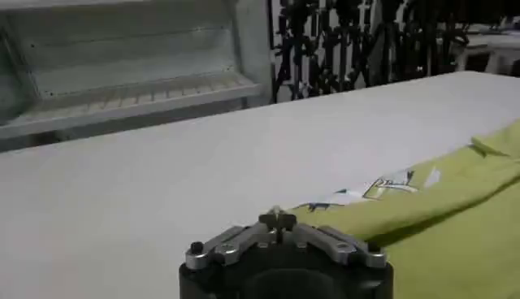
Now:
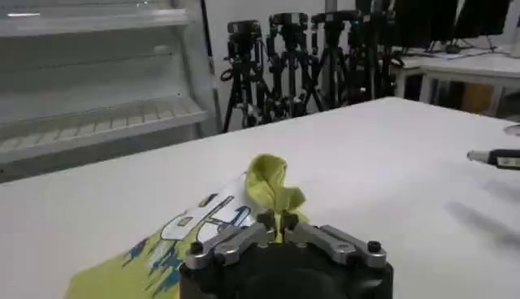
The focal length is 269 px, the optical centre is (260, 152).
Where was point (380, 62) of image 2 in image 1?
[439, 40]
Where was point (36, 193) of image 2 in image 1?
[125, 145]
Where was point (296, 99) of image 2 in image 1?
[345, 77]
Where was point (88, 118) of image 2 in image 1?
[145, 88]
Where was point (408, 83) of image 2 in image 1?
[469, 63]
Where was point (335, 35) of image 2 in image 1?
[391, 10]
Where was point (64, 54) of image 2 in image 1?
[123, 26]
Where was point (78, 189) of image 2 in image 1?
[162, 143]
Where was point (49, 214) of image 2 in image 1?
[143, 163]
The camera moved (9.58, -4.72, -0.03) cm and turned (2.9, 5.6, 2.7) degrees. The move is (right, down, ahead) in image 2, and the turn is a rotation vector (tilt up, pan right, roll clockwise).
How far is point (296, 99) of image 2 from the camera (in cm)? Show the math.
Same point in image 1: (345, 77)
Lens distortion: small
Corrected for the turn = (345, 77) rotated by (-2.9, -5.6, -2.7) degrees = (313, 90)
Parallax in x = 313 − 296 = 17 px
Pixels from centre = 313 − 260 = 53 px
Depth = (focal length × move right − pixels from centre × move ahead) / parallax = (269 × 9.58 − 53 × (-0.03)) / 17 = (2577.02 − (-1.59)) / 17 = 2578.61 / 17 = 151.7 cm
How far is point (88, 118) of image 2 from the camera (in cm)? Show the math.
Same point in image 1: (145, 88)
Lens distortion: small
Corrected for the turn = (145, 88) rotated by (-2.9, -5.6, -2.7) degrees = (111, 106)
Parallax in x = 111 − 88 = 23 px
Pixels from centre = 111 − 260 = -149 px
Depth = (focal length × move right − pixels from centre × move ahead) / parallax = (269 × 9.58 − (-149) × (-0.03)) / 23 = (2577.02 − 4.47) / 23 = 2572.55 / 23 = 111.9 cm
